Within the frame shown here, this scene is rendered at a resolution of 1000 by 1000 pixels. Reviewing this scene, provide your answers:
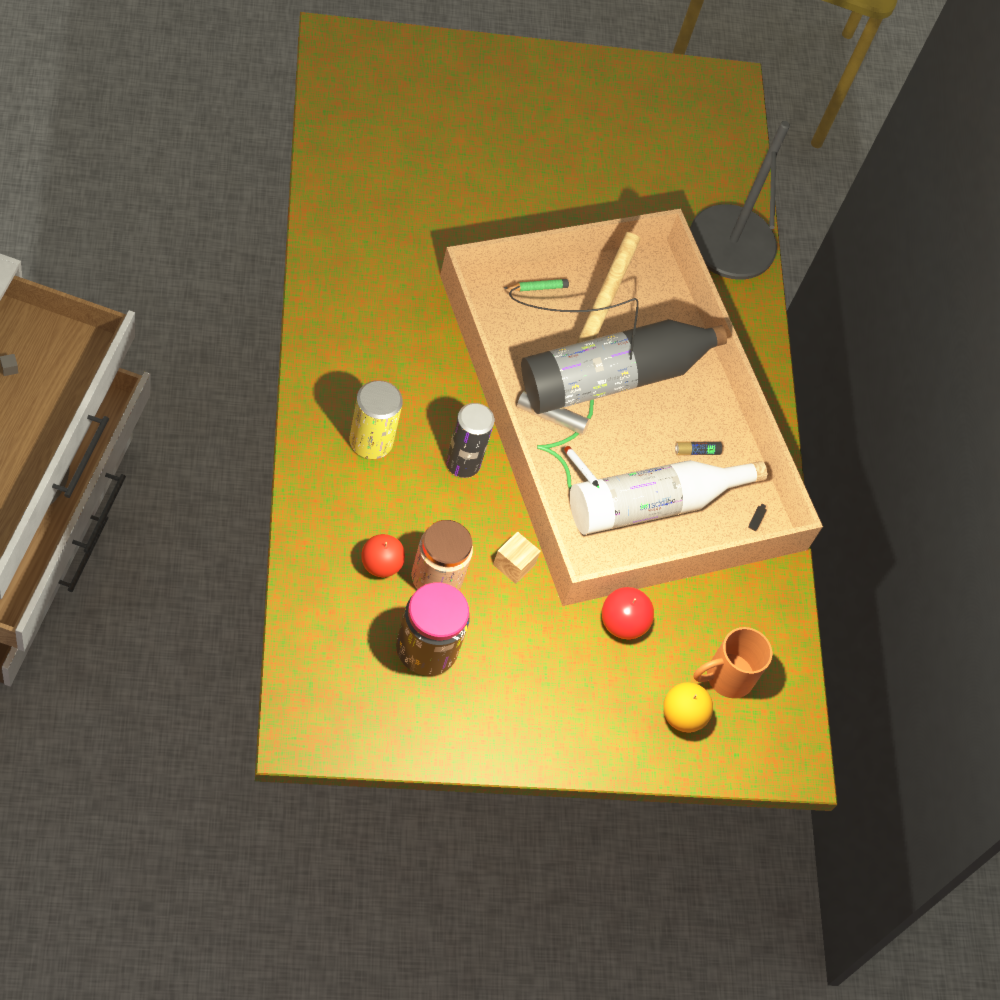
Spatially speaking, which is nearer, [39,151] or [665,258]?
[665,258]

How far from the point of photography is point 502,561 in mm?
2720

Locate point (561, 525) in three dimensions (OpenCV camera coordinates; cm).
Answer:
(9.1, 3.8, 279.5)

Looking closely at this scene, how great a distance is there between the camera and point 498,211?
307.0 centimetres

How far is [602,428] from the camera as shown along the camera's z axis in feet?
9.487

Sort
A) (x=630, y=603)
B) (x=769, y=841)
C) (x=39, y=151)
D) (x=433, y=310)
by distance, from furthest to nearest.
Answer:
(x=39, y=151) > (x=769, y=841) > (x=433, y=310) > (x=630, y=603)

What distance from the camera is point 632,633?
8.791ft

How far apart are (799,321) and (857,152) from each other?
2.462ft

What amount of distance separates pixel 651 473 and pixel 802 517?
0.798ft

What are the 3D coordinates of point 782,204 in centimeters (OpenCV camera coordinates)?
(65.3, -68.4, 435.0)

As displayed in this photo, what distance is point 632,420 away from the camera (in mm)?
2908

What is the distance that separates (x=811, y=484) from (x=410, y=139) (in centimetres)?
115.2

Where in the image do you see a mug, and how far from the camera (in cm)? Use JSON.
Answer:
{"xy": [737, 663], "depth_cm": 272.9}

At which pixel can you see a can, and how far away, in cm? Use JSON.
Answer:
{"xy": [375, 419], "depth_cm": 269.9}

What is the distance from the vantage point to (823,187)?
4.396 m

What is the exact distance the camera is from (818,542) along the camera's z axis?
368.5cm

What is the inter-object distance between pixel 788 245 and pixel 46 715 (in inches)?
77.60

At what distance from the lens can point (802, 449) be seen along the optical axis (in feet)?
12.569

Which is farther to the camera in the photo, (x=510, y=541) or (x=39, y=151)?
(x=39, y=151)
